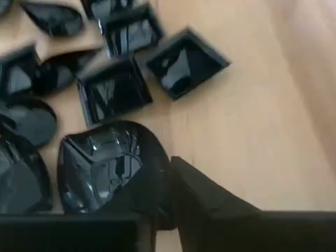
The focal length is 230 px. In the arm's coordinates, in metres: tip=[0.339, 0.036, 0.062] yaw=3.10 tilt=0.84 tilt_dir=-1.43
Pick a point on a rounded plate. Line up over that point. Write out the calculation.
Rounded plate: at (110, 168)
Where the gripper would land: (176, 195)
Offset right in the picture ≈ -0.045 m
Offset up in the picture ≈ 0.015 m
Picture right, in the arm's axes = (cos(yaw), sin(yaw)) = (cos(3.10), sin(3.10)) = (-0.999, 0.042)
Picture up, in the arm's axes = (-sin(yaw), cos(yaw)) = (-0.042, -0.999)
Move = offset right × picture right + offset up × picture up = -0.045 × (-0.999, 0.042) + 0.015 × (-0.042, -0.999) = (0.044, -0.017) m
Goal = tip + move = (0.339, 0.036) + (0.044, -0.017) = (0.383, 0.019) m
Length of the move = √(0.044² + (-0.017)²) = 0.047 m
Lined up before the move (within 0.02 m)? 0.047 ≥ 0.02, so no
